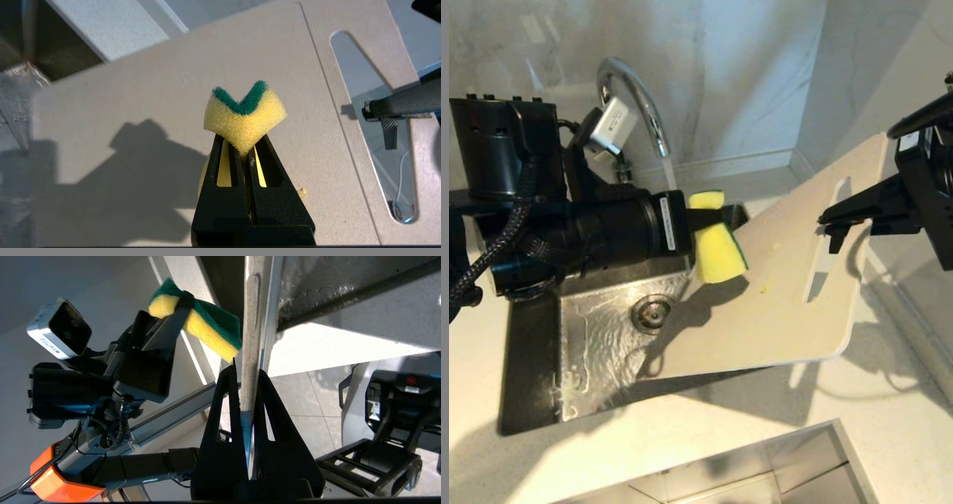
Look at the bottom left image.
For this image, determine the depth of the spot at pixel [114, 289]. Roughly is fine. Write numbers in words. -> sixty-four centimetres
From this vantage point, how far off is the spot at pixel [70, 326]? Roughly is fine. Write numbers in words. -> twenty-three centimetres
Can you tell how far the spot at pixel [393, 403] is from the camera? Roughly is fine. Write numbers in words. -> ninety-five centimetres
